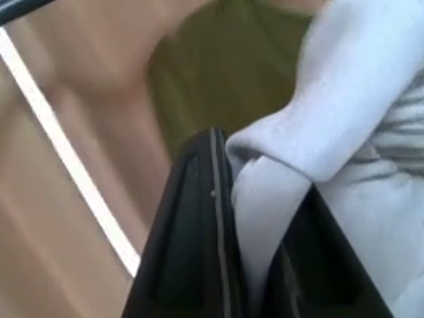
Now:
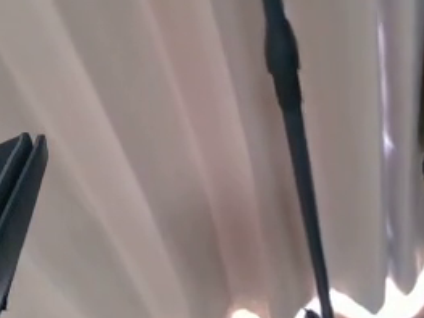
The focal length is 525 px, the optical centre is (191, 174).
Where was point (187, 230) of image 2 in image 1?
out of view
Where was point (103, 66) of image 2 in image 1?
out of view
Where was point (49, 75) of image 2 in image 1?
out of view
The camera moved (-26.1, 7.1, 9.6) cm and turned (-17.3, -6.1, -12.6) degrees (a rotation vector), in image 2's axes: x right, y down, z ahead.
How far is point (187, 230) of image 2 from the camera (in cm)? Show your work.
In image 1: out of view, so can't triangulate
Depth ≈ 100.5 cm
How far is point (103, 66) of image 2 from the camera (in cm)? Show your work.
In image 1: out of view, so can't triangulate
Depth ≈ 75.6 cm
